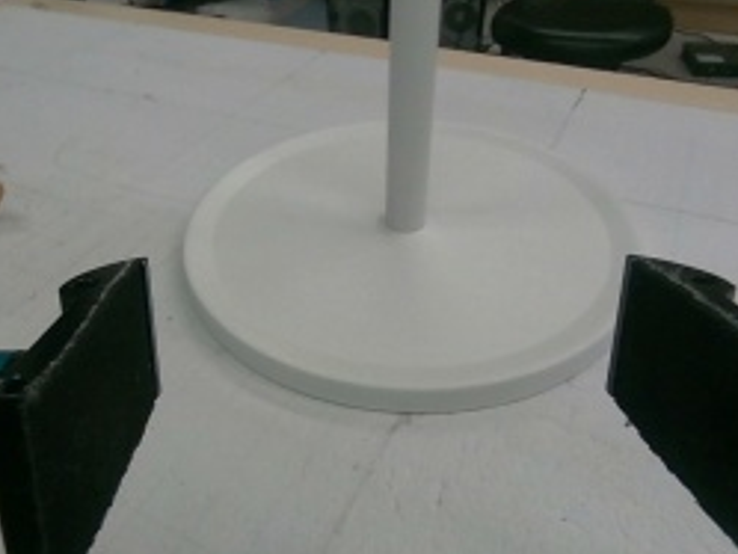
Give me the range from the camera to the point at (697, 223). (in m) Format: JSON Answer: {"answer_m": 0.323}
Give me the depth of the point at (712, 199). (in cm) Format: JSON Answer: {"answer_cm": 33.9}
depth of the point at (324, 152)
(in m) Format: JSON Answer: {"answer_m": 0.357}
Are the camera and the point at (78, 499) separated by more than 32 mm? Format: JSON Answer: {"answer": true}
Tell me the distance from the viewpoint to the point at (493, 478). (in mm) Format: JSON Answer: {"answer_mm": 212}
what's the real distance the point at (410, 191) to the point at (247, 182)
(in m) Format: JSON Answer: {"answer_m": 0.095}
